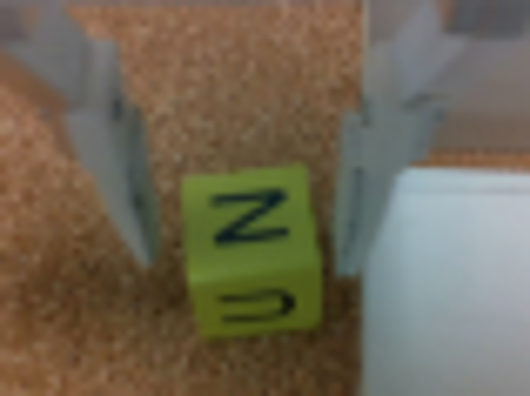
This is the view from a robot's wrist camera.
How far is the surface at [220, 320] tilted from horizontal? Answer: 88 deg
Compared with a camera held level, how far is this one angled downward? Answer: 55 deg
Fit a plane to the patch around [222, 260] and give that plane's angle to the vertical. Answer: 88 deg
